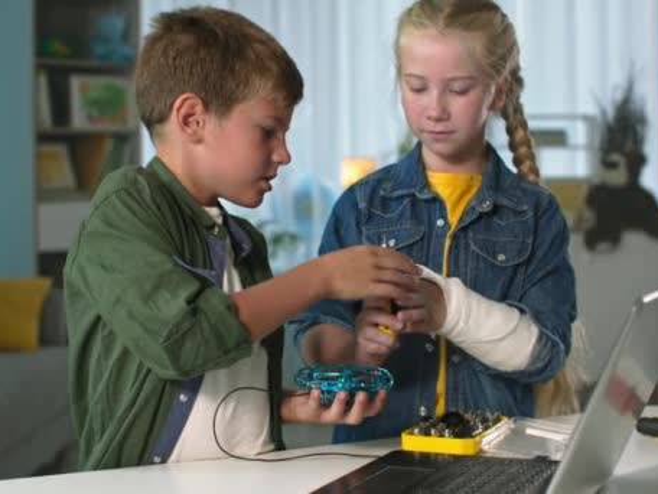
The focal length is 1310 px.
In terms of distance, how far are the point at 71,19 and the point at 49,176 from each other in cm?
78

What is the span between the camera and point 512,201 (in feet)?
5.89

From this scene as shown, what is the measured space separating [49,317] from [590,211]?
7.21 feet

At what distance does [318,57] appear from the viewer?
6134 mm

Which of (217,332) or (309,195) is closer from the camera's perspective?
(217,332)

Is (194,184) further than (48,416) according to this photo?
No

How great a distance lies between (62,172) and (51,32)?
0.69 meters

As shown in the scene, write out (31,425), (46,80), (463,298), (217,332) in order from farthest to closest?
1. (46,80)
2. (31,425)
3. (463,298)
4. (217,332)

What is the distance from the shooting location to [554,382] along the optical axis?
6.24 ft

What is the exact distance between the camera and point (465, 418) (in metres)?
1.51

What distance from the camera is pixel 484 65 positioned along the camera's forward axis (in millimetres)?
1729

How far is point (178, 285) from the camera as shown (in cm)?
134

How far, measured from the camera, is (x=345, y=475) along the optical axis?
1322 mm

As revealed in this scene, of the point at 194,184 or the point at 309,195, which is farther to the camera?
the point at 309,195

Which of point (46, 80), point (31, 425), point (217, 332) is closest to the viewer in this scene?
point (217, 332)

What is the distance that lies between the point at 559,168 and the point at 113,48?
2060 millimetres

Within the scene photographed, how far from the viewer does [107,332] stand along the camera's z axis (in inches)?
57.0

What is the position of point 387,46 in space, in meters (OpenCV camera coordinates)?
(0.27, -0.92, 6.06)

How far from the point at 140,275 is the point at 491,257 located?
601 millimetres

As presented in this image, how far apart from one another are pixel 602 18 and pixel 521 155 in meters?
4.07

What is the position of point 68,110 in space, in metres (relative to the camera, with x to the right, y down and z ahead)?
(-1.17, -0.61, 5.90)

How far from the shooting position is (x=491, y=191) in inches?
70.5

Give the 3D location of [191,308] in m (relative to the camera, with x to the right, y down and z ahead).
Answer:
(-0.14, 0.06, 1.33)
